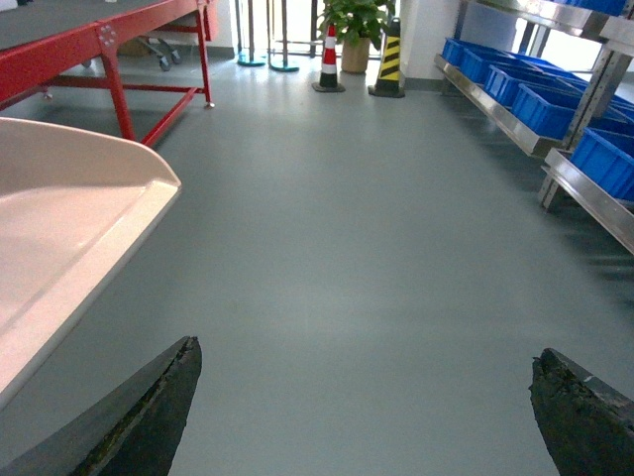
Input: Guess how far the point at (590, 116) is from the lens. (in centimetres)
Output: I'd estimate 184.2 centimetres.
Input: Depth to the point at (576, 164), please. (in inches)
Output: 69.2 inches from the camera.
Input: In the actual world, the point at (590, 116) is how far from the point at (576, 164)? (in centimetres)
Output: approx 28.3 centimetres
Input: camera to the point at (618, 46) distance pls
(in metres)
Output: It's 1.536 metres away.
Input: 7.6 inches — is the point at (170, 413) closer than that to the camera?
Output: yep
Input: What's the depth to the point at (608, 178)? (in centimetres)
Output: Depth: 157.5 centimetres.
